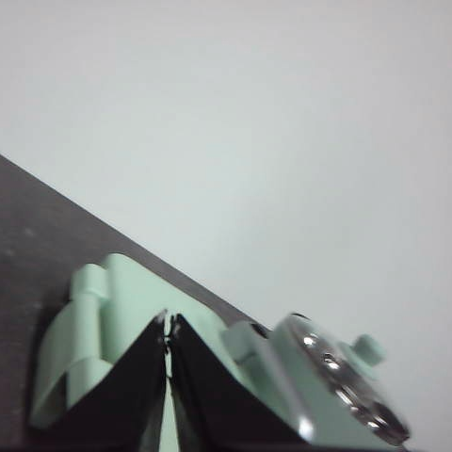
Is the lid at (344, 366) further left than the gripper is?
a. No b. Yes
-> a
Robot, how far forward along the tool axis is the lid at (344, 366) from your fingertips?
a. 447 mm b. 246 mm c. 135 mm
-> b
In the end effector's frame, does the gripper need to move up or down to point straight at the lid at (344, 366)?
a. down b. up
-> a
